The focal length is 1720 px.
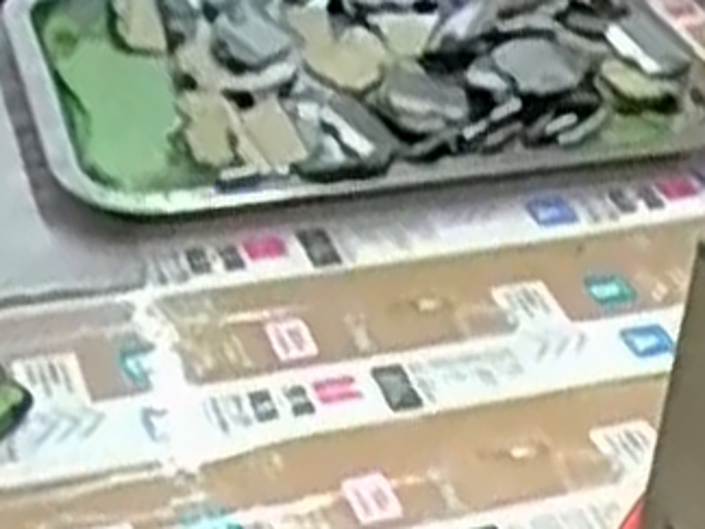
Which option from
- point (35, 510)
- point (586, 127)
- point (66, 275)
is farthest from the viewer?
point (586, 127)

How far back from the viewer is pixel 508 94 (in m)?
0.755

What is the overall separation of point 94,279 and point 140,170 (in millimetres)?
73

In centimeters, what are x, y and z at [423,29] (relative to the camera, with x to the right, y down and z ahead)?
(3.3, -10.9, 80.4)

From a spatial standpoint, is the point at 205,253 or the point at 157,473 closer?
the point at 157,473

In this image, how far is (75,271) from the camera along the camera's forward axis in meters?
0.684

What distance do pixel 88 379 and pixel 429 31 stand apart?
0.262m

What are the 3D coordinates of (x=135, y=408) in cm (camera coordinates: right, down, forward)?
(-7.8, 5.2, 62.6)

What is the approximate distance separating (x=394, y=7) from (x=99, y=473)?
1.022 feet

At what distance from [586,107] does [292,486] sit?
0.255 metres

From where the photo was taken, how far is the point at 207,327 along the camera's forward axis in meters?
0.659

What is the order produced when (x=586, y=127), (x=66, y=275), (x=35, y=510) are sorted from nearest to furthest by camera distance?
(x=35, y=510) < (x=66, y=275) < (x=586, y=127)

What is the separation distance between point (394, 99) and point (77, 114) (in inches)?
5.48

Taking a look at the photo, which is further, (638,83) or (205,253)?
(638,83)

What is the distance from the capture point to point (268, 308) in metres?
0.681

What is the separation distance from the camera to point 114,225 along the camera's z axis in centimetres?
70.5

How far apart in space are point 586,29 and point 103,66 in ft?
0.738

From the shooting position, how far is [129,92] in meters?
0.785

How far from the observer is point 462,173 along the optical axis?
0.739 m

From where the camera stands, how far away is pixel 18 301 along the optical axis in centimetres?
66.4

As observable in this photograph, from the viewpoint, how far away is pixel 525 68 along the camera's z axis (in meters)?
0.762

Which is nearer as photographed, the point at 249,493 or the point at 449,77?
the point at 249,493

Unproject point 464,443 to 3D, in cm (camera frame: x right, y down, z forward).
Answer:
(4.0, 6.4, 61.6)
